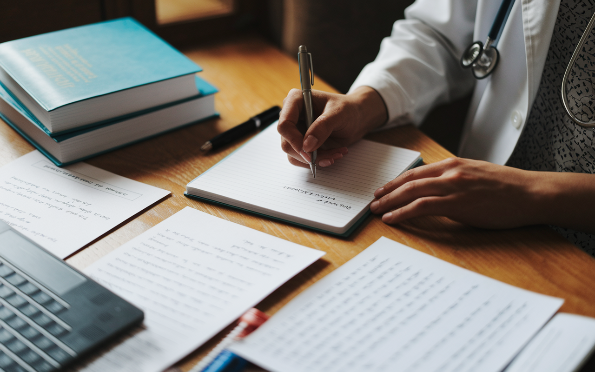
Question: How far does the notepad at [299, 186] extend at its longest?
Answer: roughly 8.7 inches

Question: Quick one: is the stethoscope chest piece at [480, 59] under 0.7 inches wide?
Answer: nope

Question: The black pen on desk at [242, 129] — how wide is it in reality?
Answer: roughly 0.5 inches

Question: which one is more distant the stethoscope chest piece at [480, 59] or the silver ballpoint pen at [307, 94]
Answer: the stethoscope chest piece

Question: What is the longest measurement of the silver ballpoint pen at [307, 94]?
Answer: roughly 5.2 inches

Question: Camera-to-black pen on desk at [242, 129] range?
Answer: roughly 24.8 inches

